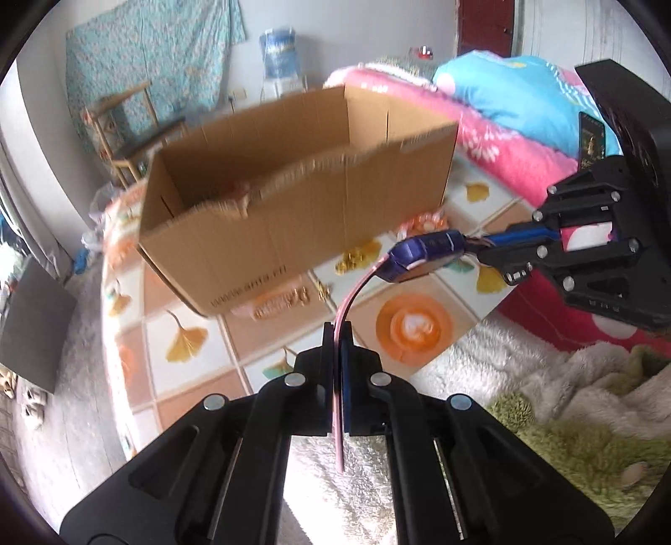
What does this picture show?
A black robotic gripper is at a table with a leaf-patterned cover and an open cardboard box, while another black gripper on the right holds a dark purple-blue object.

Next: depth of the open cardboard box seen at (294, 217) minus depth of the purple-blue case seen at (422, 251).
74mm.

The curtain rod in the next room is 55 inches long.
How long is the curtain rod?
55 inches

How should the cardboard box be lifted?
With support from underneath

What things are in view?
Cardboard box, table, grippers, chair, water jug, bedding, shoes

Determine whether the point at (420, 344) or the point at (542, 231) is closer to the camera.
The point at (542, 231).

